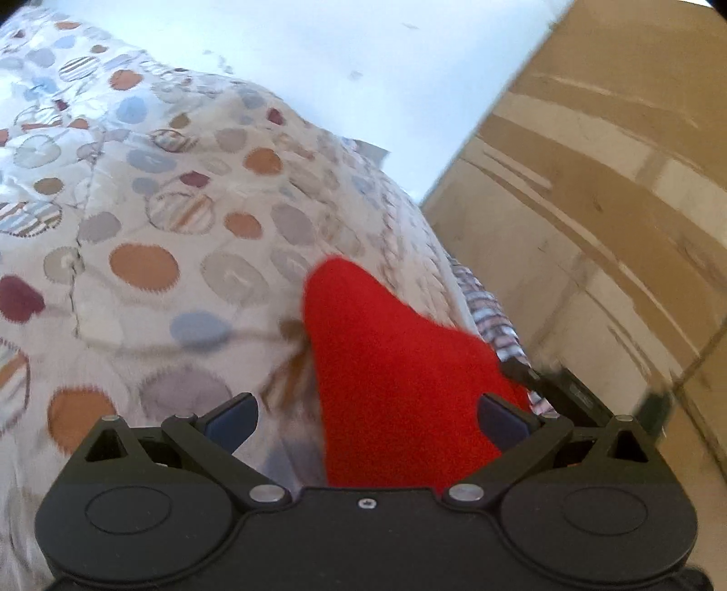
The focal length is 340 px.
**Is pixel (432, 312) farther from the camera than pixel (81, 250), or is it the other way around? Tell me briefly.**
I'd go with pixel (432, 312).

**Guess how far pixel (504, 90) is from the lens. Give it in m. Tell me briefly.**
Its depth is about 1.273m.

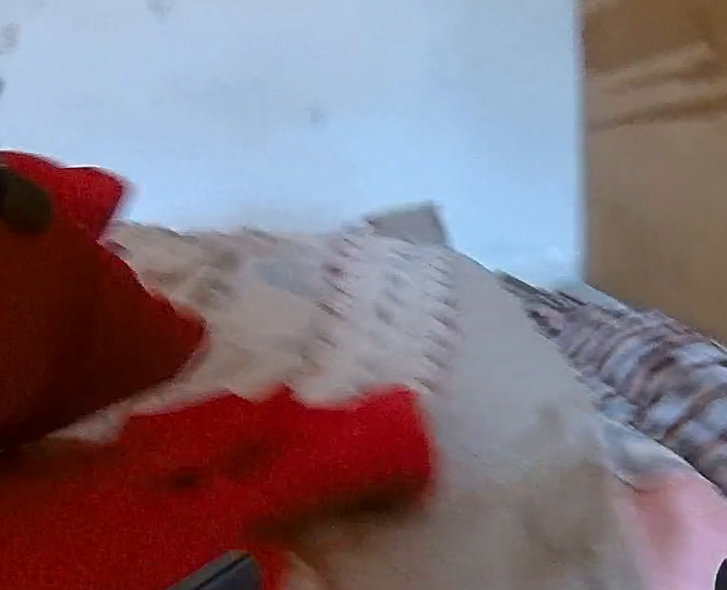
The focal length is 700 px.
**Is pixel (305, 370) farther from the camera than pixel (395, 192), or is it the other way around? Tell me briefly.**
I'd go with pixel (395, 192).

**Guess how far pixel (389, 221) is from the lens. Give it in m. Tell me briefly.**
Its depth is about 1.384m.

